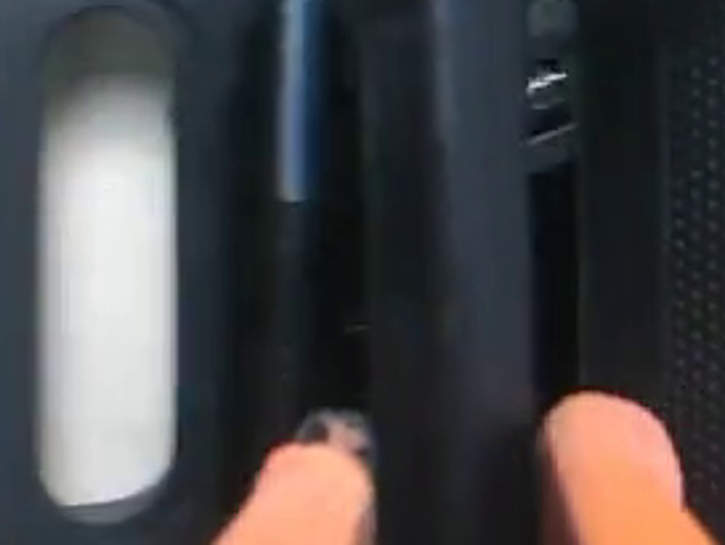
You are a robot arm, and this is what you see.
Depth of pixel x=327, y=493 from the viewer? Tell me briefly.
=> About 0.100 meters from the camera.
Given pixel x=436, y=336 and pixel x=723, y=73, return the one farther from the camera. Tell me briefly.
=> It would be pixel x=723, y=73.
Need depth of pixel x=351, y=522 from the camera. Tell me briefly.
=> I'd estimate 0.096 meters.
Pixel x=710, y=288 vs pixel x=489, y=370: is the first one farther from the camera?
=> yes
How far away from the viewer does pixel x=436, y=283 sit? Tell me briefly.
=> About 0.109 meters from the camera.
